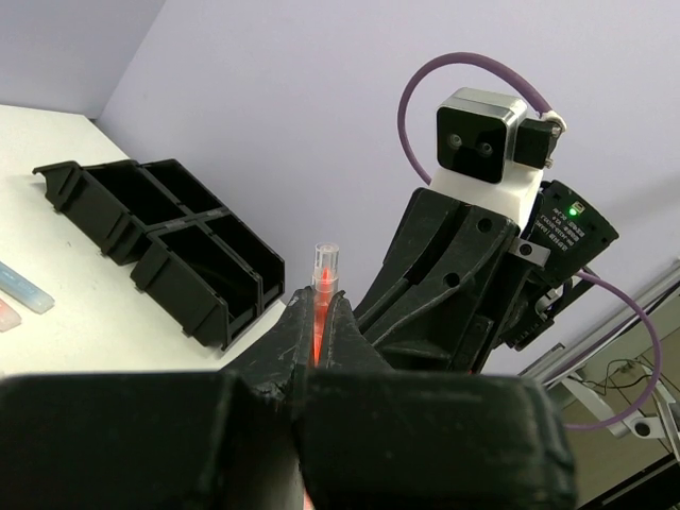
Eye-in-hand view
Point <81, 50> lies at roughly 71.4 cm from the camera.
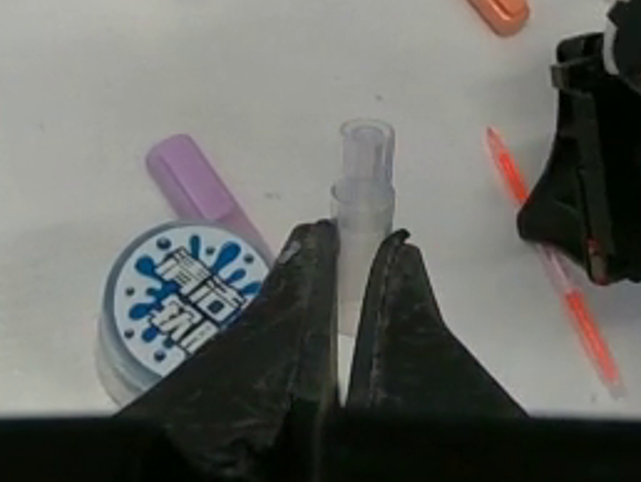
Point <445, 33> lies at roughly 50.4 cm from the camera.
